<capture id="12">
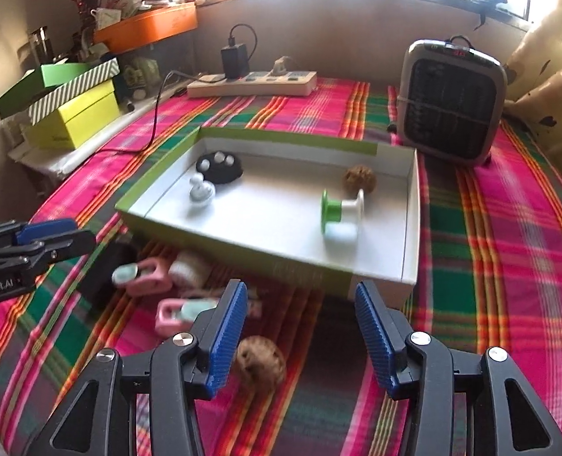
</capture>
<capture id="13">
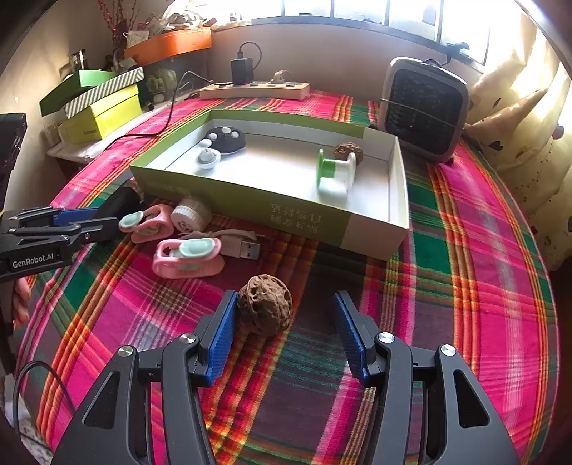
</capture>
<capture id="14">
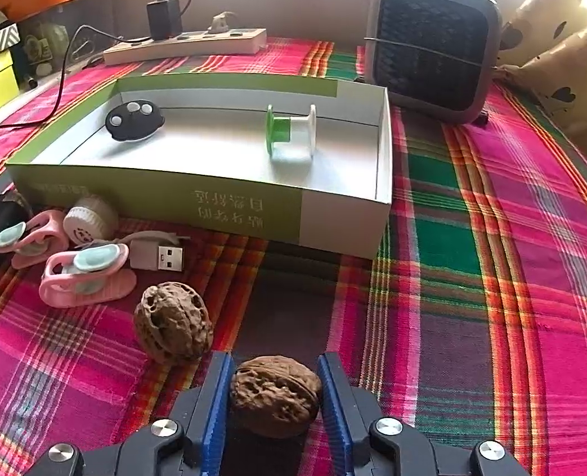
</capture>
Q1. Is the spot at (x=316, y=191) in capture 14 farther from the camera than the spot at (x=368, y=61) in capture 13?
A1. No.

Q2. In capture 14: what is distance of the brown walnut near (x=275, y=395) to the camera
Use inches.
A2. Roughly 4 in.

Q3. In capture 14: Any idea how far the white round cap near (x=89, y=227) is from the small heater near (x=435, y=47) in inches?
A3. Roughly 11 in.

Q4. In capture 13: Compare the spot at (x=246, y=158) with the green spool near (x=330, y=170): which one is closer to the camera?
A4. The green spool near (x=330, y=170).

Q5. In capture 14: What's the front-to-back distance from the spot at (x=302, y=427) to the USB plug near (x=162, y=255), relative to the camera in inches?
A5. Roughly 2 in.

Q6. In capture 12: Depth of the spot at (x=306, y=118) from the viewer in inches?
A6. Roughly 14 in.

